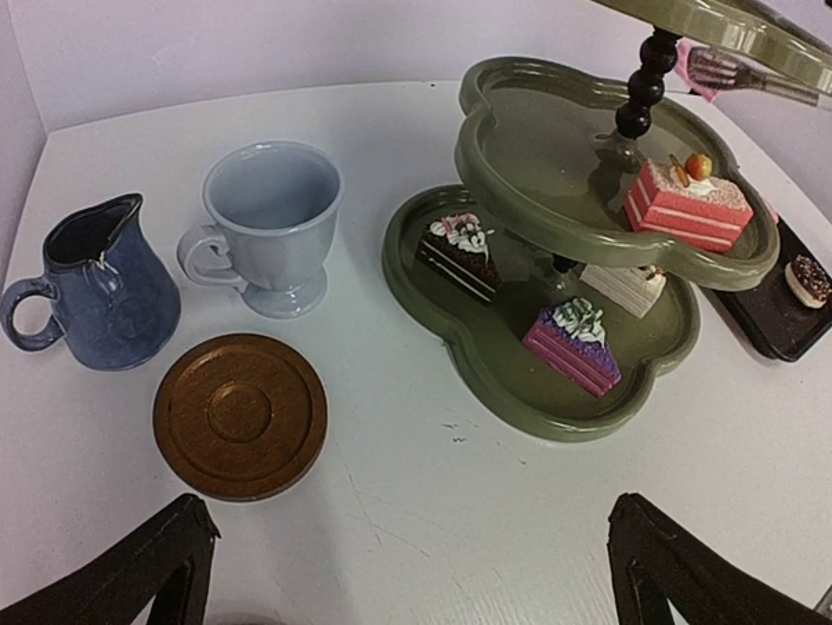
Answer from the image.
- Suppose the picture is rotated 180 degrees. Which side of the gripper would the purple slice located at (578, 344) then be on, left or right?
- Left.
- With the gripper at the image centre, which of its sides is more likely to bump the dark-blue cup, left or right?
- Left.
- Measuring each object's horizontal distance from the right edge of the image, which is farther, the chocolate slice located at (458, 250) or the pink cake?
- The chocolate slice.
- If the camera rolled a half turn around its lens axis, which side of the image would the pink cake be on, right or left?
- Left.
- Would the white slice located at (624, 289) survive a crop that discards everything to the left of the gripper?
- Yes.
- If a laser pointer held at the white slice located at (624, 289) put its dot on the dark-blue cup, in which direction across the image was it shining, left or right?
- Left.
